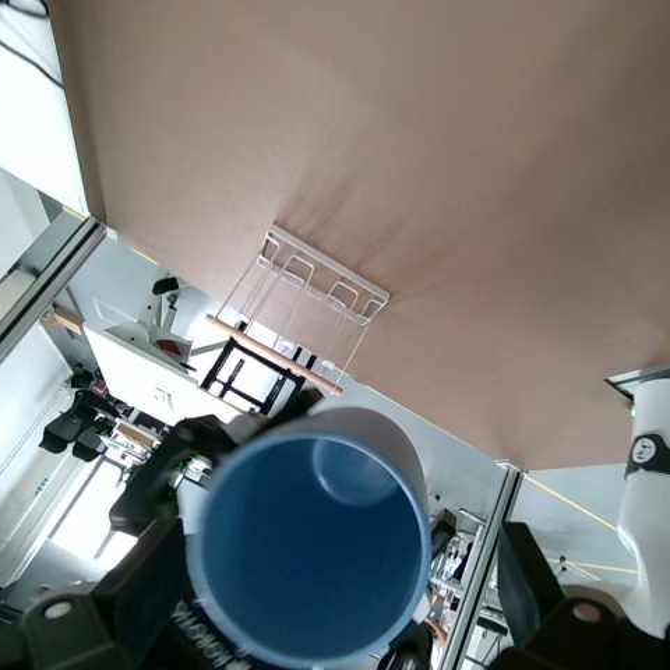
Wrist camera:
distance, fingertips to the light-blue cup = 8.2 cm
